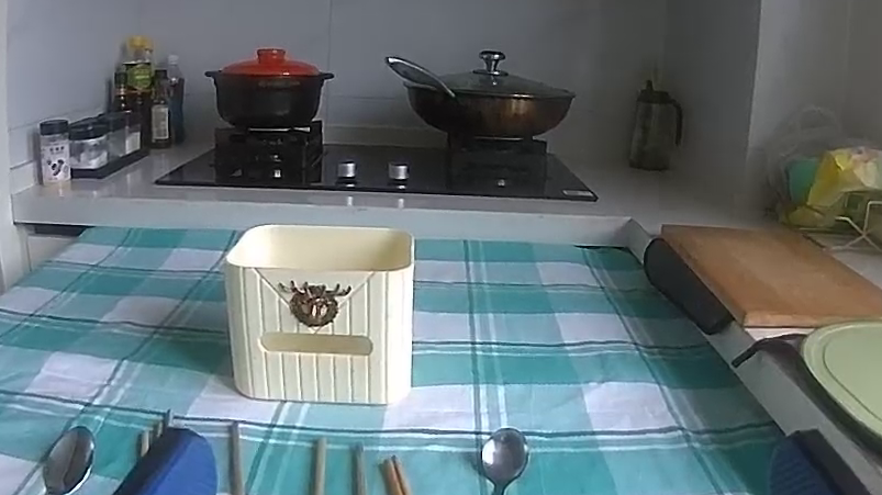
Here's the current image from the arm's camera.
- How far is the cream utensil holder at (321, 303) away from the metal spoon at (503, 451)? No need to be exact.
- The distance is about 19 cm.
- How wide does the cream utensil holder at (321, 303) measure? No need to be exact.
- Something like 16 cm.
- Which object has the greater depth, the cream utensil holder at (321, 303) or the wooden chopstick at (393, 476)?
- The cream utensil holder is further away.
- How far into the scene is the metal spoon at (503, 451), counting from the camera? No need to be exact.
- I'd estimate 49 cm.
